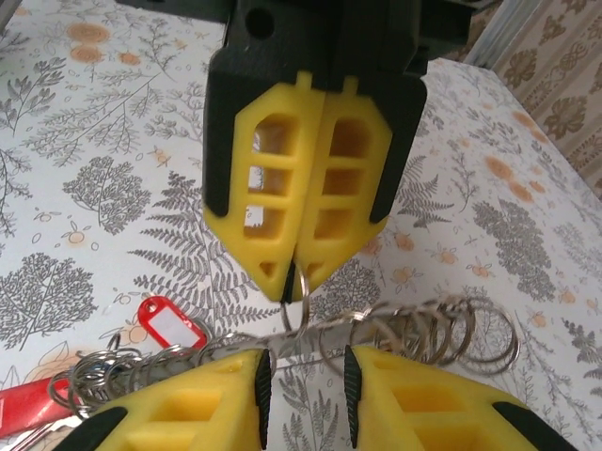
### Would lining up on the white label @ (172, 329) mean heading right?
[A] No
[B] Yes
A

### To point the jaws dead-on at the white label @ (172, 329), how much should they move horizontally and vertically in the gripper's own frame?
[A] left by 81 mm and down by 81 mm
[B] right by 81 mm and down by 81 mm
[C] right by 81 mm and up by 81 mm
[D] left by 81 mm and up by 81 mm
A

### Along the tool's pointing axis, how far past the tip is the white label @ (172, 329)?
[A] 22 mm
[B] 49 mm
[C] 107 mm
C

